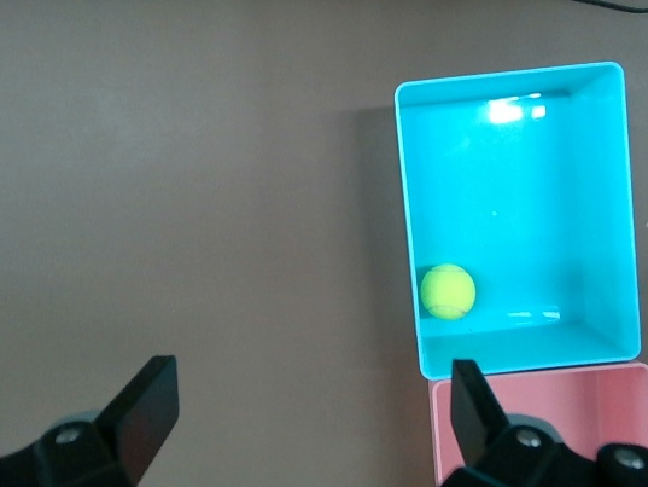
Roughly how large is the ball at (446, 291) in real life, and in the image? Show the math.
Physical span ≈ 6.6 cm
Edge pixels: (419, 291), (476, 291)
Span in the image = 476 - 419 = 57 px
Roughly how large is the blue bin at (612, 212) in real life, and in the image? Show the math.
Physical span ≈ 31.9 cm
Edge pixels: (507, 72), (535, 369)
Span in the image = sqrt((535 - 507)^2 + (369 - 72)^2) = 298 px
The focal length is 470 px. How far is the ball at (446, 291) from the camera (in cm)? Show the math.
Distance = focal length * physical span / span in the image = 470 * 6.6 / 57 = 54.4 cm
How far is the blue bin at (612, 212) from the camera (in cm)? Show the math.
Distance = focal length * physical span / span in the image = 470 * 31.9 / 298 = 50.3 cm
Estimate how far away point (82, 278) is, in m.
0.600
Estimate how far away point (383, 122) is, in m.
0.587
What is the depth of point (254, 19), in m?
0.580
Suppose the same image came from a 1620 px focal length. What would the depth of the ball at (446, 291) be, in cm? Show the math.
Distance = focal length * physical span / span in the image = 1620 * 6.6 / 57 = 187.6 cm
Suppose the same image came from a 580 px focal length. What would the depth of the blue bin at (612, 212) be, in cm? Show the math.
Distance = focal length * physical span / span in the image = 580 * 31.9 / 298 = 62.1 cm
